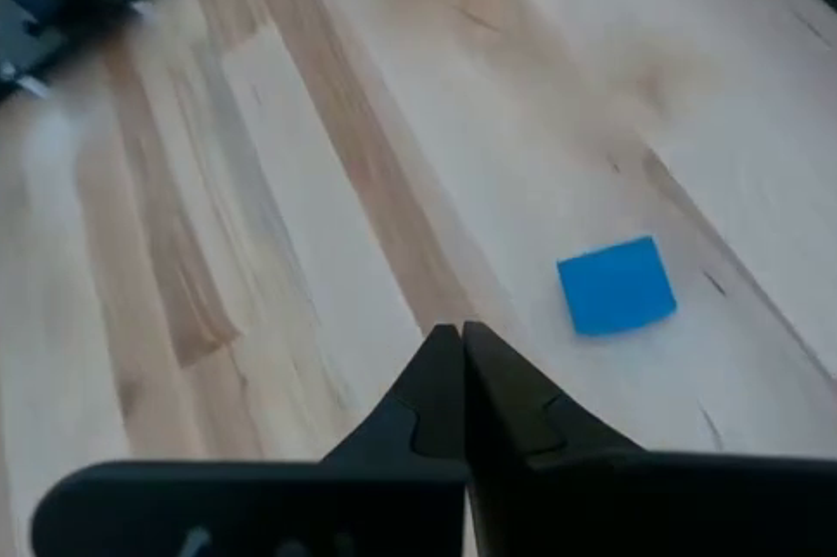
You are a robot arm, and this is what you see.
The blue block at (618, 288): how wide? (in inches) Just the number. 1.5
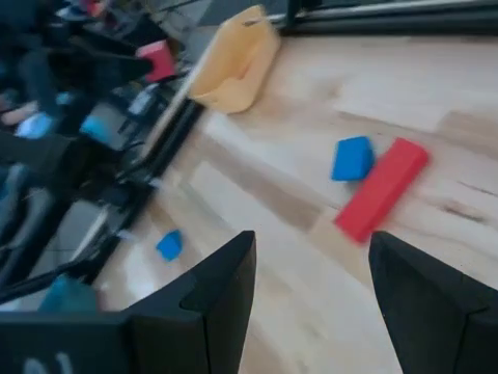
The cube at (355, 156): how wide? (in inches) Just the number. 1.4
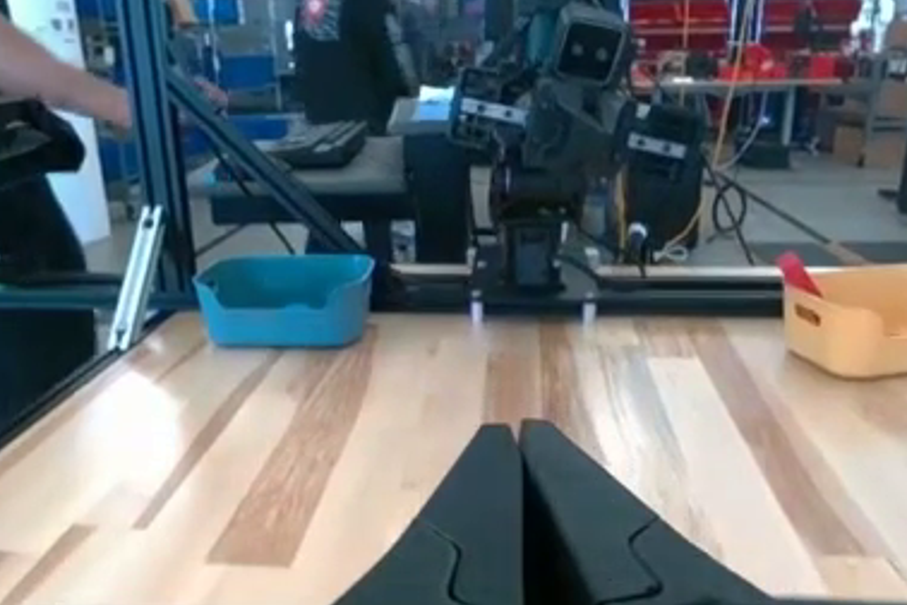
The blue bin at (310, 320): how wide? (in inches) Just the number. 5.7
